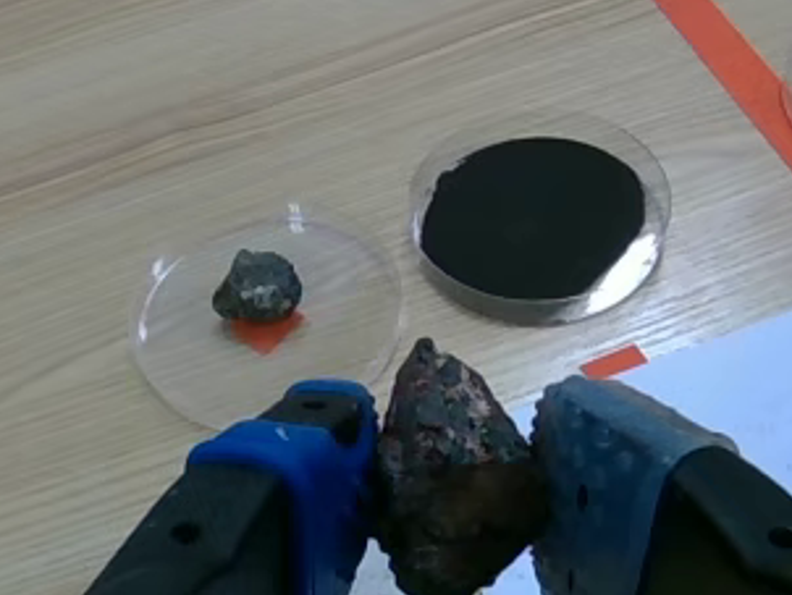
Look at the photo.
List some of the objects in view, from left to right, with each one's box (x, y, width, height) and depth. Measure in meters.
1. clear petri dish: [131, 202, 270, 228], 0.341 m
2. dark gray rock: [212, 249, 90, 76], 0.337 m
3. petri dish with black powder: [412, 115, 257, 210], 0.357 m

